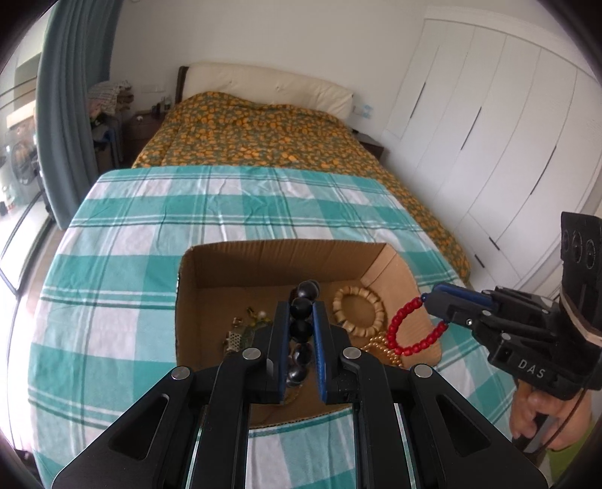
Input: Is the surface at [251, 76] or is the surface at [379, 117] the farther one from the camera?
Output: The surface at [379, 117]
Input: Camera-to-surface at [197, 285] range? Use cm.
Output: About 29.6 cm
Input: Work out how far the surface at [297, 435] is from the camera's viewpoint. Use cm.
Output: About 20.6 cm
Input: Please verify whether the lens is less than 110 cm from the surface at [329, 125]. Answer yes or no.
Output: No
